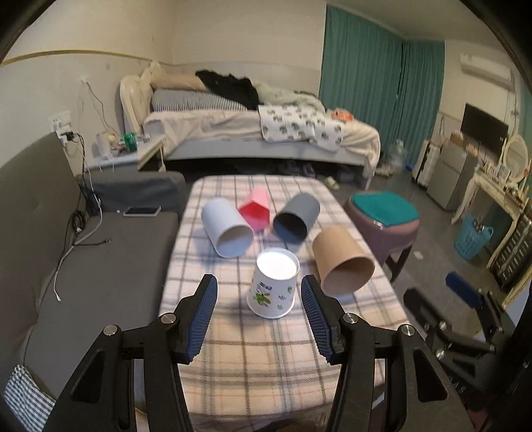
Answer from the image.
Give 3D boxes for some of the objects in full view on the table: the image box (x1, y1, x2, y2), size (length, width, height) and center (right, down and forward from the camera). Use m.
1. white paper cup: [247, 248, 300, 319]; [0.061, 0.060, 0.081]; [0.013, 0.096, 0.261] m

